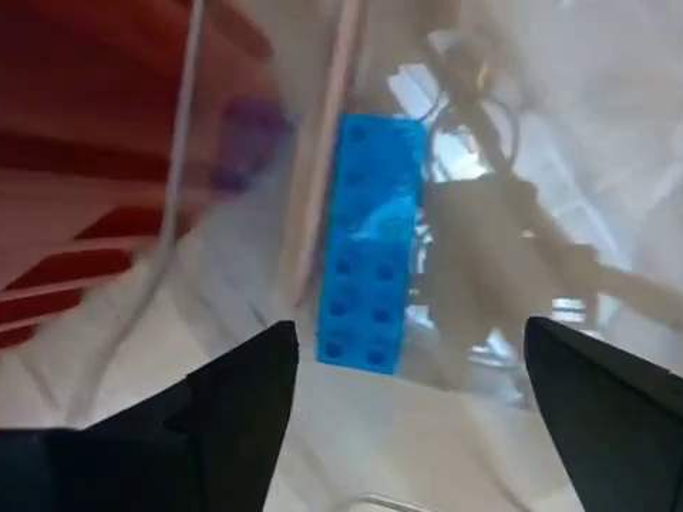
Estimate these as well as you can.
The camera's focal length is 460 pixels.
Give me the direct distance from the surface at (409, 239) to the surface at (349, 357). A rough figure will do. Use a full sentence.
As the crow flies, the surface at (409, 239) to the surface at (349, 357) is 5 cm.
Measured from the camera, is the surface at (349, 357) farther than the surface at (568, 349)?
Yes.
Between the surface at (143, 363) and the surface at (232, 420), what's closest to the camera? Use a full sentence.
Comparing the surface at (143, 363) and the surface at (232, 420), the smaller distance from the camera belongs to the surface at (232, 420).
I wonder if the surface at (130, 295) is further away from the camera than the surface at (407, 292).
Yes.
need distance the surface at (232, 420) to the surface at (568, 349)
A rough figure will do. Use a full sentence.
The direct distance between the surface at (232, 420) and the surface at (568, 349) works out to 6 cm.
